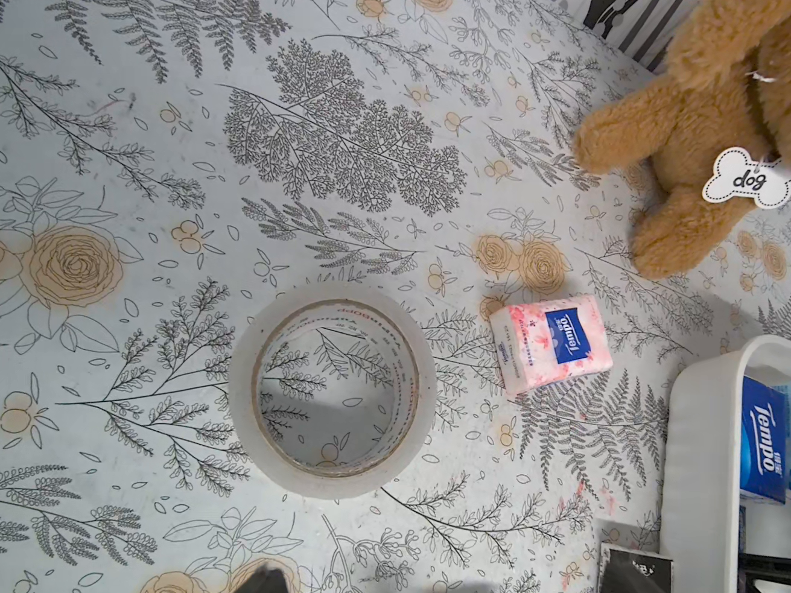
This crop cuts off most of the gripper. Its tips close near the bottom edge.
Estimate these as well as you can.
forward distance from fingertips along the tool axis to the pink packet at (548,334):
0.177 metres
the tape roll distance (gripper tips):
0.162 metres
the pink packet at (548,334) side-to-side offset from the fingertips:
right: 0.072 metres
